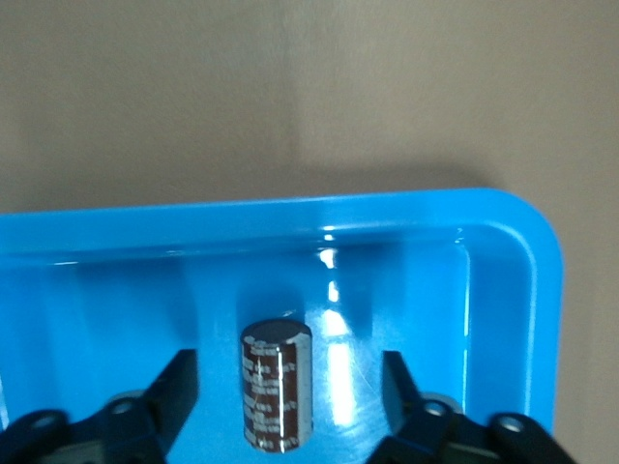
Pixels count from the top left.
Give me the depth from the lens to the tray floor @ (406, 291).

about 17.1cm

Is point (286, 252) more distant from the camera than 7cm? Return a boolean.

true

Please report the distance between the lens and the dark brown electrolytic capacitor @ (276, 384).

about 14.1cm

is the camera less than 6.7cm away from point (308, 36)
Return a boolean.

false

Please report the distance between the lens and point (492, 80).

about 16.2cm

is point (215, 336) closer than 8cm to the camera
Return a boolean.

false

